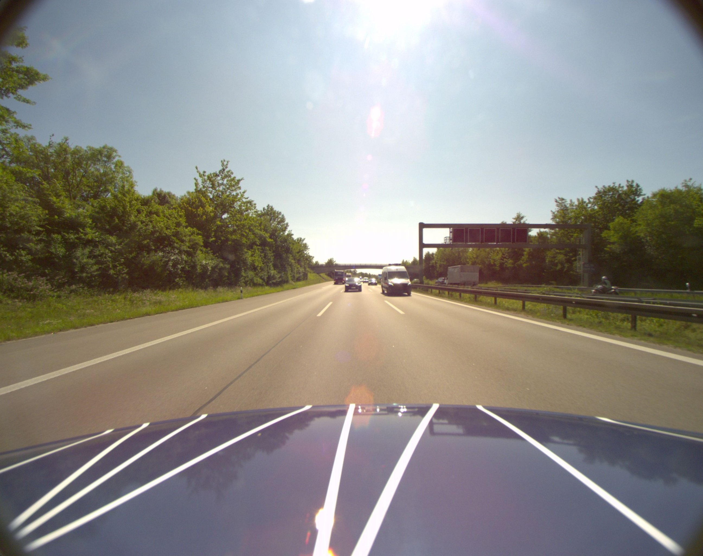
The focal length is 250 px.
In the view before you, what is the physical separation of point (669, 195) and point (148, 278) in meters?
45.1

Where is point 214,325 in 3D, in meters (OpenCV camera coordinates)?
(-5.20, 1.68, 9.30)

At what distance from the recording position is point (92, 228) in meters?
13.7

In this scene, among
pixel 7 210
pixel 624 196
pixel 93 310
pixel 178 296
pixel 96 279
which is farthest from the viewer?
pixel 624 196

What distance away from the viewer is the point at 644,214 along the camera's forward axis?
2584cm

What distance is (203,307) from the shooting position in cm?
1588

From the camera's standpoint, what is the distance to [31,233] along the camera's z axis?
1136 centimetres

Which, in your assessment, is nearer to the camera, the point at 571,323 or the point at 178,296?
the point at 571,323

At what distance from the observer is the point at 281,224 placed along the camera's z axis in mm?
50174

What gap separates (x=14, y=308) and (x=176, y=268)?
9022mm

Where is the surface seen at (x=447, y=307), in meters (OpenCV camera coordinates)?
(5.10, 1.45, 13.32)

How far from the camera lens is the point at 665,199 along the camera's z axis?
2366 centimetres

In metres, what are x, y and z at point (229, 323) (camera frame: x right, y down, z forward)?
(-4.89, 1.68, 9.77)

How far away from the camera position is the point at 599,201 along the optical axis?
32.5 m

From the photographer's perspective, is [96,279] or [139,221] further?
[139,221]

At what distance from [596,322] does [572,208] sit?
4128cm

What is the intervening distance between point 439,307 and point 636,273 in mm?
28824

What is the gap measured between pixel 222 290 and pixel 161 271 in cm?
744

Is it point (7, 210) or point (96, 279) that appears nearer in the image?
point (7, 210)

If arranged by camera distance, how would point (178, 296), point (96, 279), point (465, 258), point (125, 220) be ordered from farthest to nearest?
point (465, 258) → point (178, 296) → point (125, 220) → point (96, 279)

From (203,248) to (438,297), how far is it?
22312mm

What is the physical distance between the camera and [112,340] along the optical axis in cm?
728

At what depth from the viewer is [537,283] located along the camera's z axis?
40.4 meters
